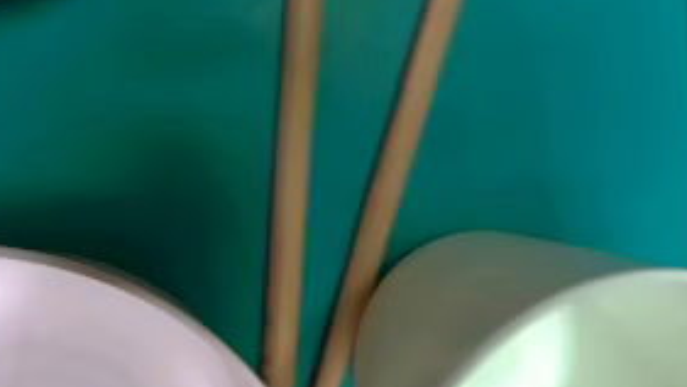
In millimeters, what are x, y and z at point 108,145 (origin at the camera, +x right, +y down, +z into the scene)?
(-49, -10, 176)

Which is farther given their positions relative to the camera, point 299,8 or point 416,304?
point 299,8

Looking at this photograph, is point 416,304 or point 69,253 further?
point 69,253

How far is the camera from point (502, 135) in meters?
0.186

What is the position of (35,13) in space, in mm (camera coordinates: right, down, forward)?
(-62, -36, 171)

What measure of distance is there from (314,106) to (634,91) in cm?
7.8

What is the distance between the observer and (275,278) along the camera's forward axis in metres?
0.181

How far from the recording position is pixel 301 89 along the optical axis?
0.175 m

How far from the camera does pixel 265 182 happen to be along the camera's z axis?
0.593 ft

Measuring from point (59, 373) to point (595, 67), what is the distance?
5.53 inches

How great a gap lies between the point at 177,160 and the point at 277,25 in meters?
0.036

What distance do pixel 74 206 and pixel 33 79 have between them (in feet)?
0.090

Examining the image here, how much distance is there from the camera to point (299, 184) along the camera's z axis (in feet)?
0.583

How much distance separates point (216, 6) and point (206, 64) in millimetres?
13

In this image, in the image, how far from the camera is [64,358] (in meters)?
0.179

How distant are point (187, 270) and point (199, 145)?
2.8cm

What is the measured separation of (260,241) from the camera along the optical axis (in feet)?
0.598

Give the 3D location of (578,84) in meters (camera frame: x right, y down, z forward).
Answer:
(0.057, -0.026, 0.187)

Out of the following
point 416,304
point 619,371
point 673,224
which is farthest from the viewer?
point 673,224

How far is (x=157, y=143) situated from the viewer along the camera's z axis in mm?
177

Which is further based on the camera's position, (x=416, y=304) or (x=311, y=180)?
(x=311, y=180)

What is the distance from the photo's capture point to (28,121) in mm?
173

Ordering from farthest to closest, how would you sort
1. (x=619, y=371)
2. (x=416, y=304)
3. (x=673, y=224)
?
(x=673, y=224)
(x=619, y=371)
(x=416, y=304)
